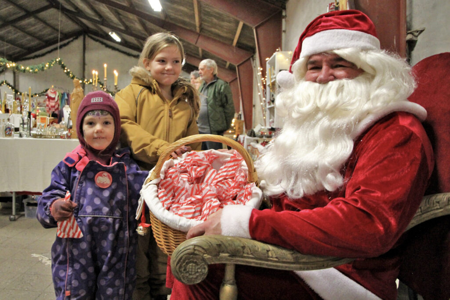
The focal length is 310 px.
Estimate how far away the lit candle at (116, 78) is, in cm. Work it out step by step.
Edges: (115, 69), (116, 85)
Real size: about 14.5 cm
Size in pixels = sqrt((116 - 115)^2 + (85 - 69)^2) = 16 px
Depth = focal length * real size / size in pixels = 310 * 14.5 / 16 = 280.9 cm
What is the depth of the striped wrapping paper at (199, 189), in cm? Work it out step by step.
Edges: (157, 187), (253, 186)
Real size: about 39.2 cm
Size in pixels = sqrt((253 - 157)^2 + (187 - 186)^2) = 96 px
Depth = focal length * real size / size in pixels = 310 * 39.2 / 96 = 126.6 cm
